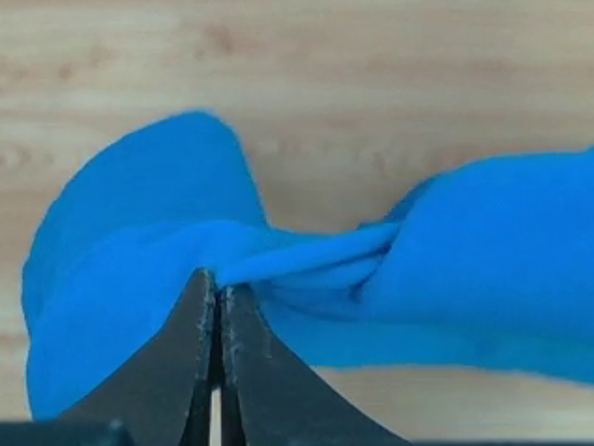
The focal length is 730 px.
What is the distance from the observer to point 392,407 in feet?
1.477

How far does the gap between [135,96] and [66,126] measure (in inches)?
2.07

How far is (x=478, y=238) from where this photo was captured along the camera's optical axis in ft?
0.583

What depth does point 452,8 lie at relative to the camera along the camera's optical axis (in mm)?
516

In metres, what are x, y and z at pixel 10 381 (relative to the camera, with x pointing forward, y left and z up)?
(0.450, 0.181, -0.100)

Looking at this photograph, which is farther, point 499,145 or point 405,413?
point 499,145

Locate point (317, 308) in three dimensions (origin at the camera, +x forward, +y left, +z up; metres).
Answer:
(0.175, -0.004, -0.020)

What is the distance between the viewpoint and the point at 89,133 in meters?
0.493

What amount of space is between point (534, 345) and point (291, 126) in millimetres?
323

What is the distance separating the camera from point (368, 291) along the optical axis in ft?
0.573

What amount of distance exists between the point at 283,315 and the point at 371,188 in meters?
0.316

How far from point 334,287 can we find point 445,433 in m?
0.140

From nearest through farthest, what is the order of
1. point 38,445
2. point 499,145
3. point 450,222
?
point 38,445
point 450,222
point 499,145

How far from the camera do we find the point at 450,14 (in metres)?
0.515

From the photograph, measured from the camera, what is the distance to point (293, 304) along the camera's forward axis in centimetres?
17.6

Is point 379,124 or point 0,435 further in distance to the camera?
point 379,124

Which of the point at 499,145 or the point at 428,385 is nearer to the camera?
the point at 428,385

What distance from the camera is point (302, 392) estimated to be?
0.087 m

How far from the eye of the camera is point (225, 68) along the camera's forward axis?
19.85 inches

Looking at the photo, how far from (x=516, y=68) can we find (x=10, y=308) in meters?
0.372

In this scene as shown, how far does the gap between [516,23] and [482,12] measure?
0.024 m

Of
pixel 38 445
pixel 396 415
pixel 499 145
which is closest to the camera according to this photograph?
pixel 38 445

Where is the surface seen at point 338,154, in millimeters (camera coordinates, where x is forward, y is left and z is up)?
(489, -26, 46)
